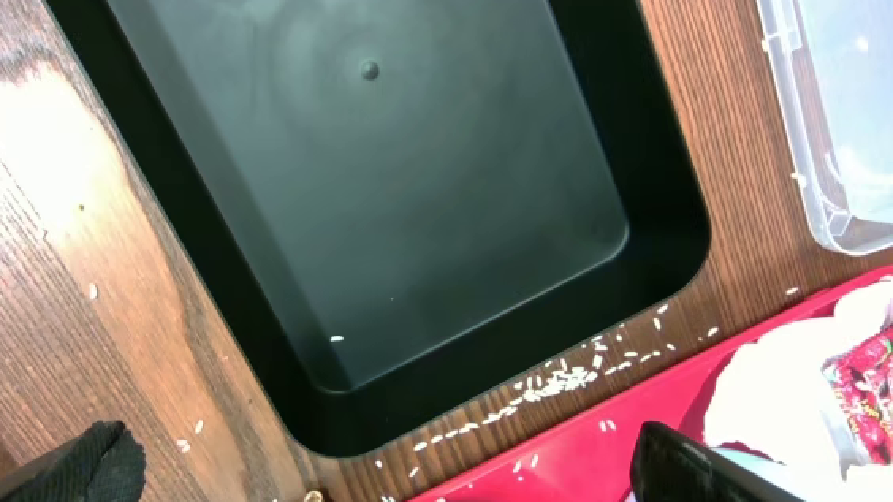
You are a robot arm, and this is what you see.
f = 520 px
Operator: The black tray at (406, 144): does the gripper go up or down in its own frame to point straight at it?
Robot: up
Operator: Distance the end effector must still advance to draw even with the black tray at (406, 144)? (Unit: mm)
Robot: 152
